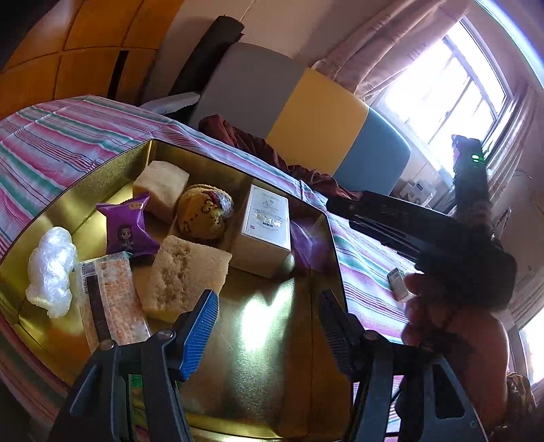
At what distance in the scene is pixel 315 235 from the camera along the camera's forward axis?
27.2cm

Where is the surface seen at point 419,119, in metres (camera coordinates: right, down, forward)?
(1.094, -0.851, 1.027)

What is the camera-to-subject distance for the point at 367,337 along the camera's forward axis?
2.71 inches

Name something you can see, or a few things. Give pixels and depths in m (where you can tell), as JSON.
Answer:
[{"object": "yellow knitted ball", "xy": [204, 214], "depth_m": 0.192}, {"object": "purple snack packet", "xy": [128, 228], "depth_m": 0.149}, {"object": "orange packet", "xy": [109, 303], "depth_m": 0.109}, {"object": "white box", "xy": [267, 226], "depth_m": 0.208}, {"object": "white plastic wad", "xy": [51, 269]}, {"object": "gold tin tray", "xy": [272, 357], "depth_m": 0.167}]

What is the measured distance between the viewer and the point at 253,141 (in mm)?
546

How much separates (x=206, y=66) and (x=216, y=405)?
1.152 m

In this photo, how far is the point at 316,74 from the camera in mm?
737

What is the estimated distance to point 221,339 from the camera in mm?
159

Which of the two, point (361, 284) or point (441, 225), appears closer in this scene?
point (441, 225)

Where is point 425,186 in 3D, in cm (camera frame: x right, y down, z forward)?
(109.4, -35.5, 110.6)

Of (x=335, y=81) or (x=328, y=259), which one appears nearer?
(x=328, y=259)

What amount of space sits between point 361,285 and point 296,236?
0.155 m

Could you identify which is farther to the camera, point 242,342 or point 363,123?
point 363,123

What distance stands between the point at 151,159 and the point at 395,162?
1148mm

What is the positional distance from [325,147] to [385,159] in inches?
13.87

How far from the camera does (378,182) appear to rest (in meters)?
0.989

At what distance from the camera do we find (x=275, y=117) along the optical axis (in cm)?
82.9

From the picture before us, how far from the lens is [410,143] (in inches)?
44.30
